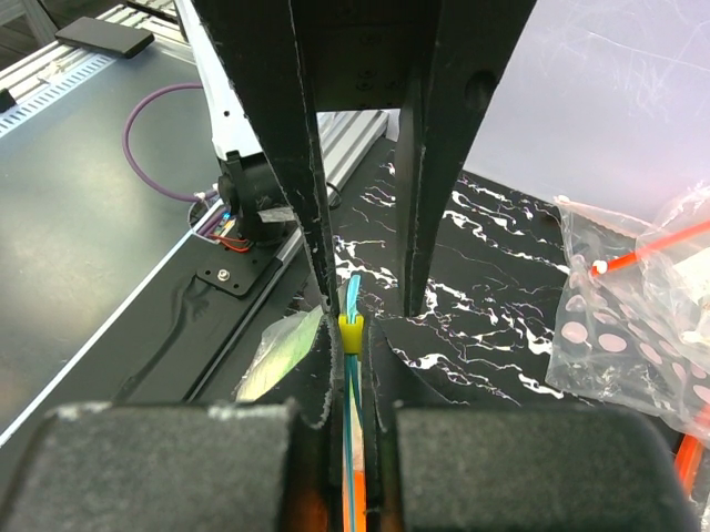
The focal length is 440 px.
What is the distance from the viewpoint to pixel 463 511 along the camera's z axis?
3.3cm

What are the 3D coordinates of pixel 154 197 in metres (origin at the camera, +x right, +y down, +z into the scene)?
(-0.278, -0.099, 0.586)

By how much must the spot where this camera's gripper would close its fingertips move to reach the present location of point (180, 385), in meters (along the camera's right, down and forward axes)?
(-0.186, 0.101, 0.304)

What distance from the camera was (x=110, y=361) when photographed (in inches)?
18.02

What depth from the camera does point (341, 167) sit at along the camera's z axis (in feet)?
2.12

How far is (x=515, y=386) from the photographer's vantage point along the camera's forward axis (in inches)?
19.13

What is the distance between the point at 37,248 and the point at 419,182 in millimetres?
578

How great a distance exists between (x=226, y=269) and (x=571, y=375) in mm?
399

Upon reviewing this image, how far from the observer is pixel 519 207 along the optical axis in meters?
0.64

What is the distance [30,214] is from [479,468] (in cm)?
68.4

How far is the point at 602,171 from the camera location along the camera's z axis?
622mm

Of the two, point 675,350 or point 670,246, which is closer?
point 675,350

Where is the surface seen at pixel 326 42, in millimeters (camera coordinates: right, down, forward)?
(-9, -65, 123)

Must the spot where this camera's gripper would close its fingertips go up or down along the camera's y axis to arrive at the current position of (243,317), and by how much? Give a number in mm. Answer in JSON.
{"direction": "down", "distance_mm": 35}

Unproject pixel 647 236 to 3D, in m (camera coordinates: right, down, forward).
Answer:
(0.390, -0.046, 0.582)

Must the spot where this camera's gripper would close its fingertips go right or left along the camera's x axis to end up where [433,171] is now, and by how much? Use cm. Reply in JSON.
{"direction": "right", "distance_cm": 2.2}

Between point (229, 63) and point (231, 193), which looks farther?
point (231, 193)

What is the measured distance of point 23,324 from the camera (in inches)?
18.68

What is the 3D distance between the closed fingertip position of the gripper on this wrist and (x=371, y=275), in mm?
401

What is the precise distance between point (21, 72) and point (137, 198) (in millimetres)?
362

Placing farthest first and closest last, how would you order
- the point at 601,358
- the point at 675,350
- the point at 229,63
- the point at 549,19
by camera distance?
the point at 549,19
the point at 675,350
the point at 601,358
the point at 229,63

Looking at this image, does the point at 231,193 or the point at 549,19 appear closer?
the point at 231,193

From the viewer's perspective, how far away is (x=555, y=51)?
537 millimetres

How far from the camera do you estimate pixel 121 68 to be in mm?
732

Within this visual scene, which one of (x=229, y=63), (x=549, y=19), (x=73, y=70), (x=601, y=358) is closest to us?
(x=229, y=63)

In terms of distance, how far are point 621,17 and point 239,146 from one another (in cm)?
44.7

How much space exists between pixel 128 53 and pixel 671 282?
90.2cm
